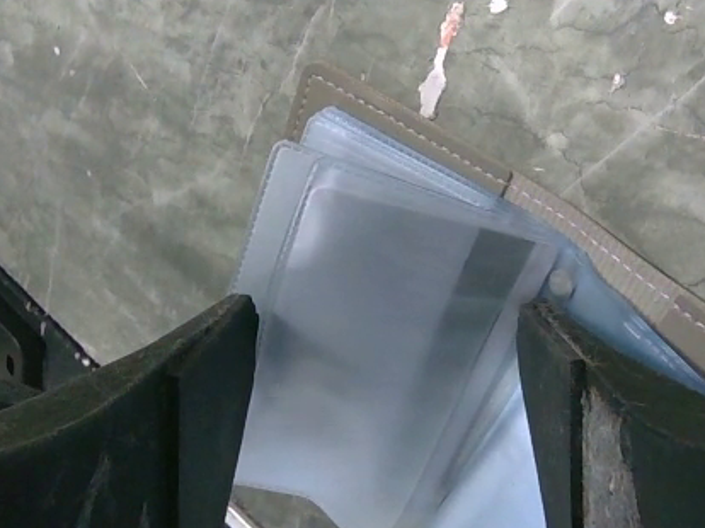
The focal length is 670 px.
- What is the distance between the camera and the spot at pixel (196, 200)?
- 21.9 centimetres
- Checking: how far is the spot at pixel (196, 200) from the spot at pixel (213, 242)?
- 1.5 centimetres
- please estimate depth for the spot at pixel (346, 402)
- 16.3 centimetres
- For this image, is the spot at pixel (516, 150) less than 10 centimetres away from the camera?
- no
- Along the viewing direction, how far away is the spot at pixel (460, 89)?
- 14.8 centimetres
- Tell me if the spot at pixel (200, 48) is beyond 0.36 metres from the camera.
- no
